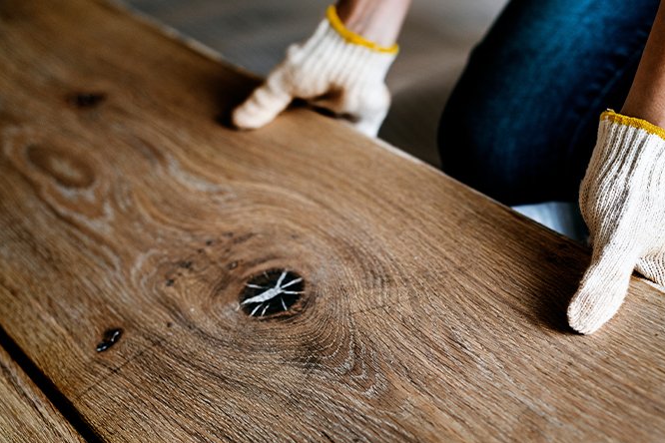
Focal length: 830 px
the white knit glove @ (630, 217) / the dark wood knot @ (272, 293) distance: 29 cm
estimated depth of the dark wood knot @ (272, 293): 67 cm
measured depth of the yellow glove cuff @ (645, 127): 64 cm
